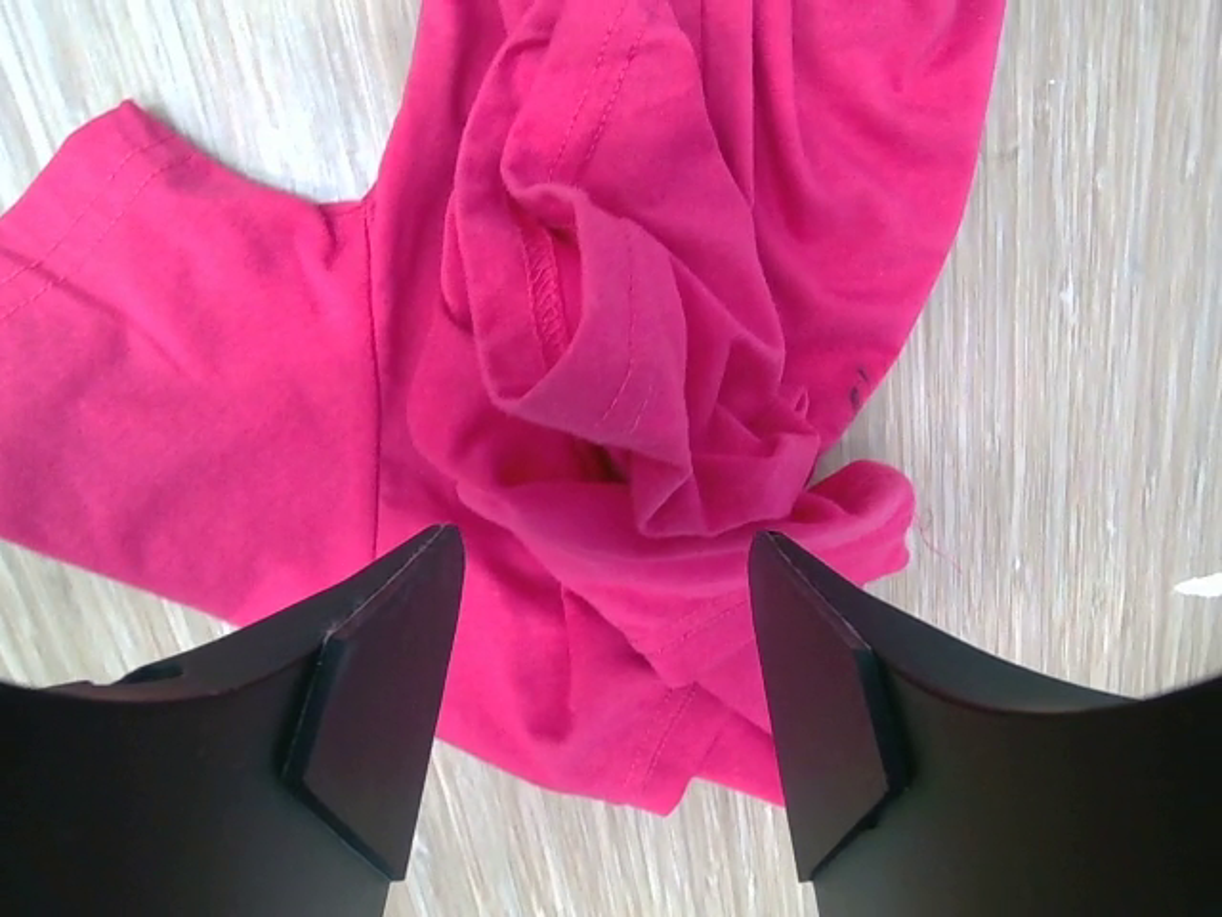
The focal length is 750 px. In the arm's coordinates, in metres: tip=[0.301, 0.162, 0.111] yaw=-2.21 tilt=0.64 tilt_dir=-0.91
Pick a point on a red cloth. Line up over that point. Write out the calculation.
Red cloth: at (634, 266)
Where the gripper would land: (576, 501)
Gap right in the picture ≈ 0.011 m
Gap up in the picture ≈ 0.054 m
Picture right, in the arm's axes = (cos(yaw), sin(yaw)) = (cos(-2.21), sin(-2.21)) = (-0.597, -0.803)
Picture up, in the arm's axes = (-sin(yaw), cos(yaw)) = (0.803, -0.597)
Move = gap right * picture right + gap up * picture up = 0.011 * (-0.597, -0.803) + 0.054 * (0.803, -0.597) = (0.037, -0.041) m
Goal = tip + move = (0.301, 0.162) + (0.037, -0.041) = (0.338, 0.121) m
Distance to move = sqrt(0.037^2 + (-0.041)^2) = 0.055 m
Lined up to begin with (within 0.02 m)? 0.055 >= 0.02, so no
